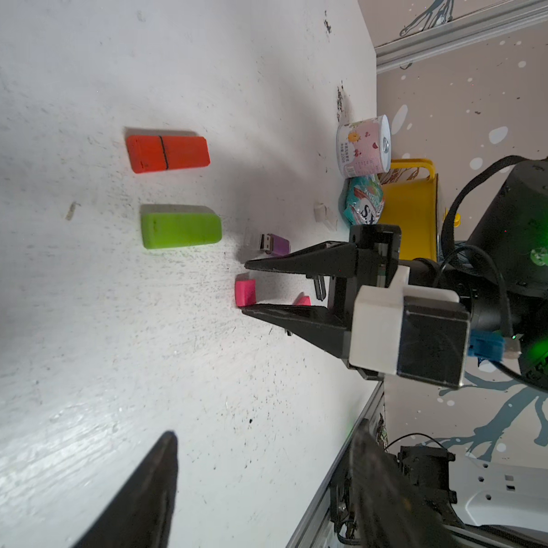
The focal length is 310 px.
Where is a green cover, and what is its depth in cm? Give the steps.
Location: (166, 229)
Endpoints: (181, 213), (181, 246)
Span in the image = 246 - 213 = 33 px
Actual span ≈ 1.8 cm
Depth = focal length · actual span / span in the image = 310 · 1.8 / 33 = 16.9 cm
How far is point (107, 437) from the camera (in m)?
0.145
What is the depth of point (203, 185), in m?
0.203
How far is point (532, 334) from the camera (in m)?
0.216
